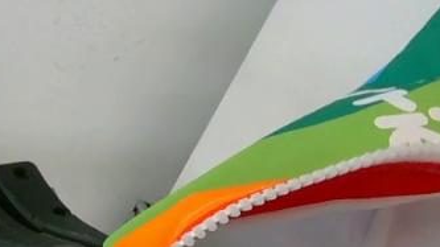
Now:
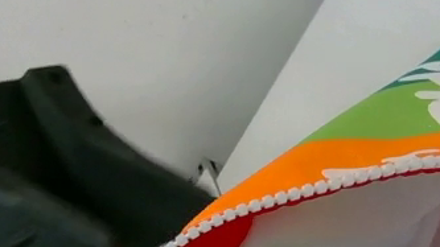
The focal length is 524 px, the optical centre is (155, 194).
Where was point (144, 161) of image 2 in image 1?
moved
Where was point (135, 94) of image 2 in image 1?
[65, 132]
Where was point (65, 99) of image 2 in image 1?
moved
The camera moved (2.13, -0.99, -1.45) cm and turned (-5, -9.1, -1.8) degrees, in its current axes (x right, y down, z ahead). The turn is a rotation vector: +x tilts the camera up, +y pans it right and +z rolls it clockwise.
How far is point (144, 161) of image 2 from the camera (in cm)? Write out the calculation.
In image 1: it moved, so can't triangulate
Depth ≈ 21.2 cm
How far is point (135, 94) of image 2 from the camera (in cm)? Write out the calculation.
In image 1: (65, 132)
Lens distortion: small
With the camera's turn undone = (65, 132) rotated by (5, 9.1, 1.8) degrees = (151, 85)
Parallax in x = 151 − 135 = 16 px
Pixels from centre = 151 − 155 = -4 px
Depth = (focal length × move right − pixels from centre × move ahead) / parallax = (524 × 2.13 − (-4) × (-1.45)) / 16 = (1116.12 − 5.8) / 16 = 1110.32 / 16 = 69.4 cm
